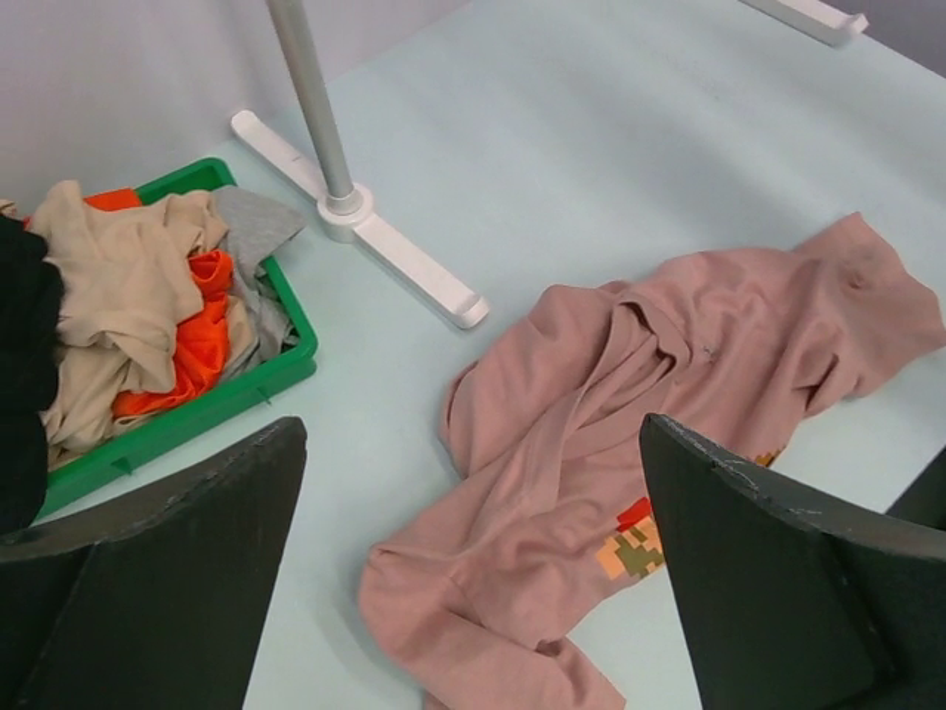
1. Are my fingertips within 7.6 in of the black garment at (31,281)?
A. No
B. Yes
A
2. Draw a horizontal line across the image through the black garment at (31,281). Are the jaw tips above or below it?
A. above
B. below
B
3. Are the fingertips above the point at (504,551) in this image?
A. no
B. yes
B
